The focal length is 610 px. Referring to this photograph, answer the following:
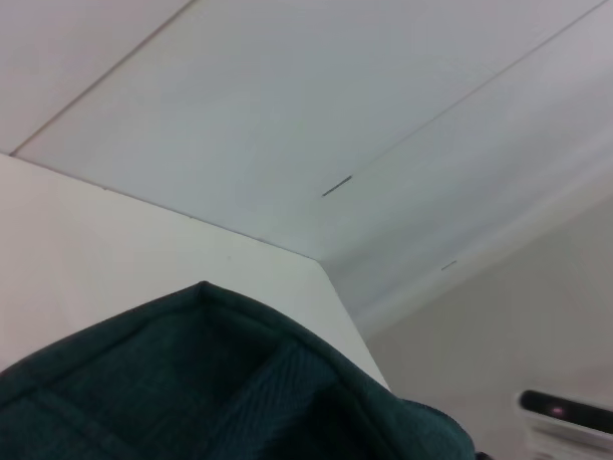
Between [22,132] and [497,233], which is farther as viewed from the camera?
[497,233]

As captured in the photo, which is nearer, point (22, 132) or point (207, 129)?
point (22, 132)

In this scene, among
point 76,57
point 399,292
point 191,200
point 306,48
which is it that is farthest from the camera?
point 399,292

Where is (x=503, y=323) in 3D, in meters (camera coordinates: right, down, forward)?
(0.477, 0.228, 1.499)

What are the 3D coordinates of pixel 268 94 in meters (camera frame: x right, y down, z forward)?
(-0.032, -0.112, 0.507)

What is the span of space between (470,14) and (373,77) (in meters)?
0.096

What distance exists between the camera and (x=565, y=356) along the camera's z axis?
1454 mm

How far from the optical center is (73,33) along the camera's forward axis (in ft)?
1.207

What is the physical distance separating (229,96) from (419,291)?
1025 millimetres

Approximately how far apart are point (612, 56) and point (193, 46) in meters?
0.558

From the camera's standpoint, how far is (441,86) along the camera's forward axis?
0.624 m

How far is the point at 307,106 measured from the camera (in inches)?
21.59

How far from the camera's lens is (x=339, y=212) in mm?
807

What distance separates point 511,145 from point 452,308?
2.456ft

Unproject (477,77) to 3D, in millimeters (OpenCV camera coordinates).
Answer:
(177, -158, 642)

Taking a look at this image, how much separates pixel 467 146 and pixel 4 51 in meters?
0.580

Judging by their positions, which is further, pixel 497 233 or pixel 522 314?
pixel 522 314

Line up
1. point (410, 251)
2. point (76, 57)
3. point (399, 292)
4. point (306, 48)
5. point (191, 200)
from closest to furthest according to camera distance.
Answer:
point (76, 57), point (306, 48), point (191, 200), point (410, 251), point (399, 292)

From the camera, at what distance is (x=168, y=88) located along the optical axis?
17.63 inches

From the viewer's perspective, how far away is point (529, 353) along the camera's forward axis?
4.845 feet

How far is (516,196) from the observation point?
1095mm

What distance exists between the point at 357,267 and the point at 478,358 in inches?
23.95

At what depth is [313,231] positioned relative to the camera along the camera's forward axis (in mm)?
830
